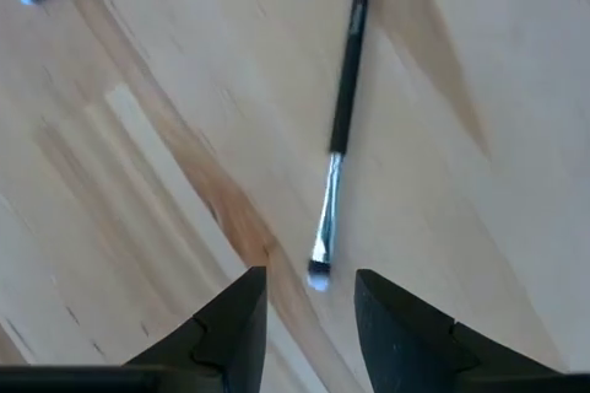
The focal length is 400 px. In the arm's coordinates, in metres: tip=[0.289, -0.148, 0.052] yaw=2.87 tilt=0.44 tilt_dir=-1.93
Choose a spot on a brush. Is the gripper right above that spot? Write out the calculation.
Brush: pixel (320, 259)
Going straight down, the gripper lands at: (300, 284)
Error right in the image ≈ 0.008 m
Error up in the image ≈ 0.009 m
Image right, in the arm's axes = (cos(yaw), sin(yaw)) = (cos(2.87), sin(2.87)) = (-0.963, 0.268)
Image up, in the arm's axes = (-sin(yaw), cos(yaw)) = (-0.268, -0.963)
Move = error right × image right + error up × image up = 0.008 × (-0.963, 0.268) + 0.009 × (-0.268, -0.963) = (-0.010, -0.007) m
New position = tip + move = (0.289, -0.148) + (-0.010, -0.007) = (0.279, -0.155) m
Distance to move = √((-0.010)² + (-0.007)²) = 0.012 m
Lined up (within 0.02 m)? 0.012 < 0.02, so yes
